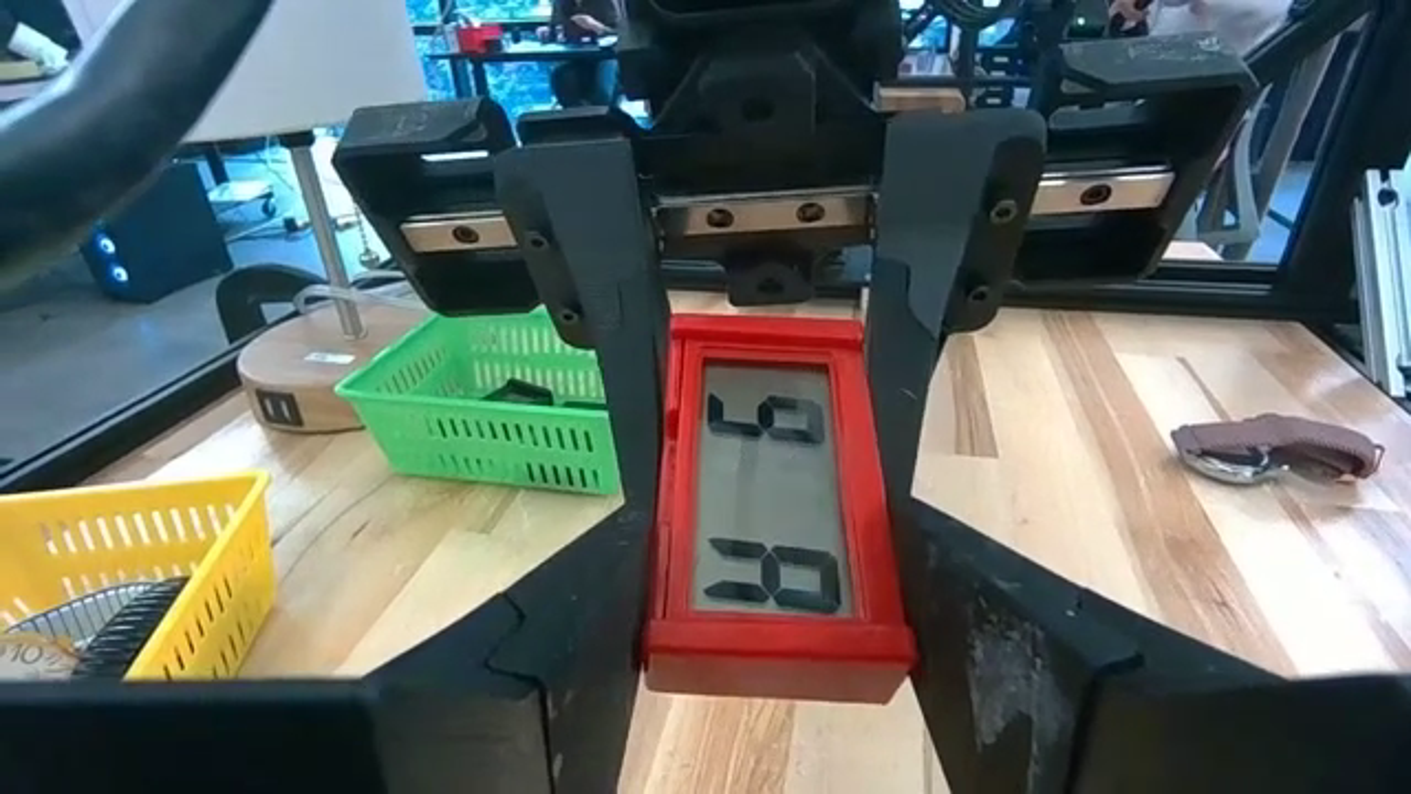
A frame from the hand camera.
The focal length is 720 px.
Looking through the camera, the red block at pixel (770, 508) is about 10 centimeters away.
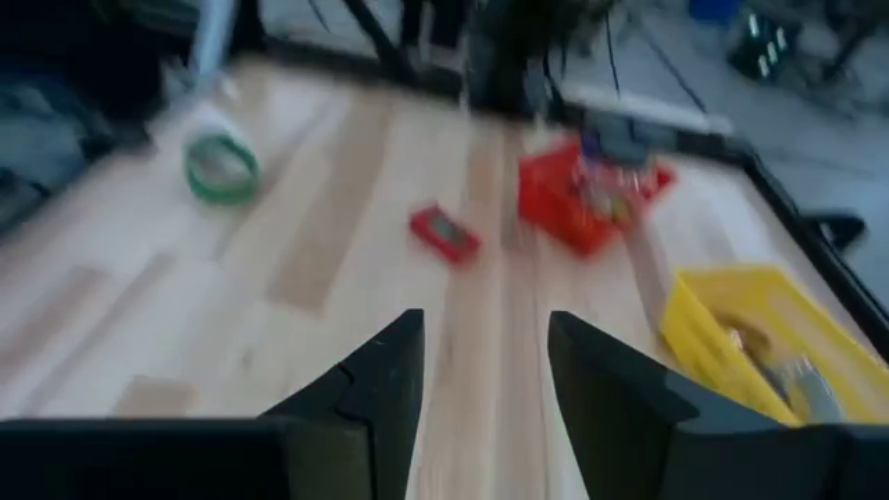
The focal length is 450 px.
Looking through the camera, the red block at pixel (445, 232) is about 40 centimeters away.
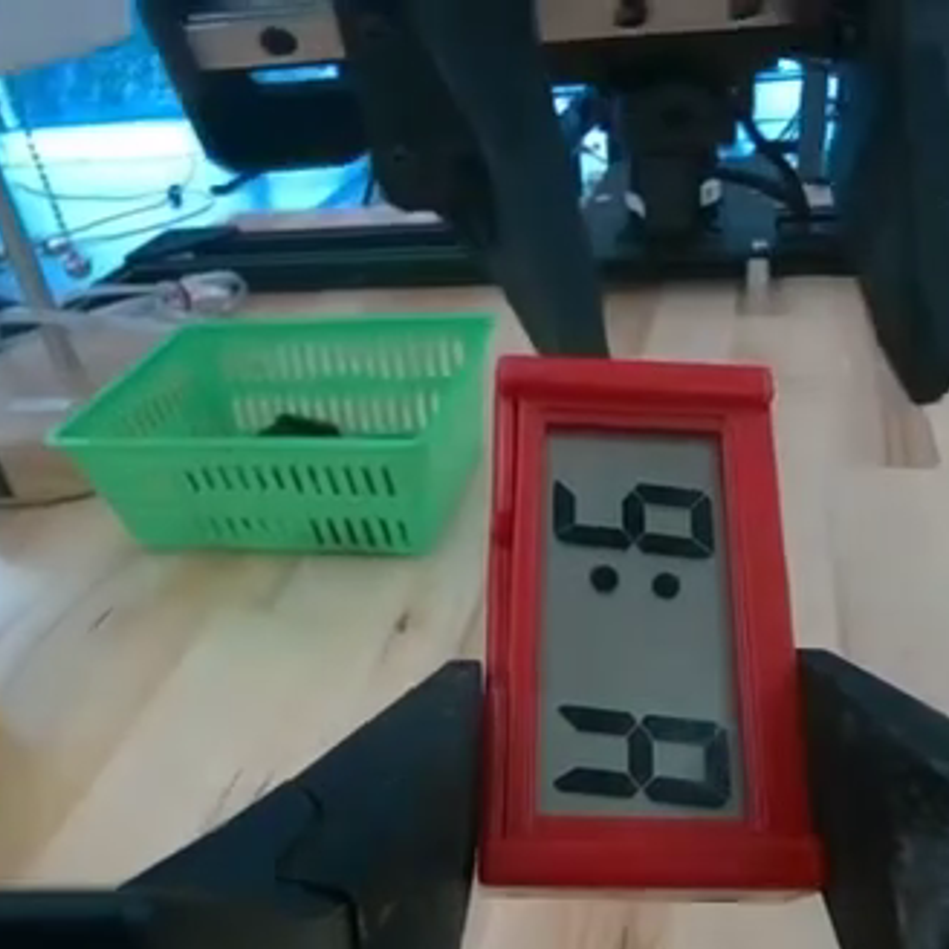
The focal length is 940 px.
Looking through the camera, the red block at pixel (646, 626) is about 10 centimeters away.
